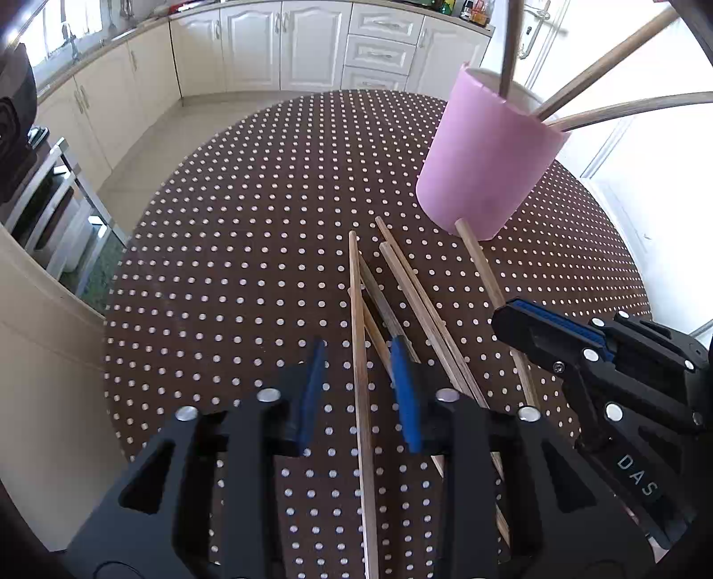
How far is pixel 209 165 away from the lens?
20.5 centimetres

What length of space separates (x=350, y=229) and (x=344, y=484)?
159mm

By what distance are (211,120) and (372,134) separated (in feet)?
5.46

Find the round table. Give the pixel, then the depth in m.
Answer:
(223,267), 0.162 m

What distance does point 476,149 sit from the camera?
13.5 centimetres

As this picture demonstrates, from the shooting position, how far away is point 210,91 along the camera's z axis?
143.4cm

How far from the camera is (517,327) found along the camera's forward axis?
10.4 centimetres

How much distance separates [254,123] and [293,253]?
0.17m

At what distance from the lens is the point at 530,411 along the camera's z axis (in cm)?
6.4

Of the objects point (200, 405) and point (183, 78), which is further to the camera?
point (183, 78)

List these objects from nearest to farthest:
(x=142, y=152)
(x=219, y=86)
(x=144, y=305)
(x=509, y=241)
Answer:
(x=144, y=305), (x=509, y=241), (x=142, y=152), (x=219, y=86)

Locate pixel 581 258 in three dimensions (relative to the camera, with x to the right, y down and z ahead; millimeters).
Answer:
(231, -18, 219)

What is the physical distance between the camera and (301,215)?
0.624 feet

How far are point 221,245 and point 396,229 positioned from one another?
123 mm

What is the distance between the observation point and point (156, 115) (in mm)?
1224

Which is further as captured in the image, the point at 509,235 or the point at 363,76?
the point at 363,76

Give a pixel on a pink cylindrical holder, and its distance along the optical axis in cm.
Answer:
(486, 161), 13.7 cm

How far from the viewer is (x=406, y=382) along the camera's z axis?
88 mm

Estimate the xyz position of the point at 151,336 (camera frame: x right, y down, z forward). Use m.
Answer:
(-0.128, 0.037, 0.133)
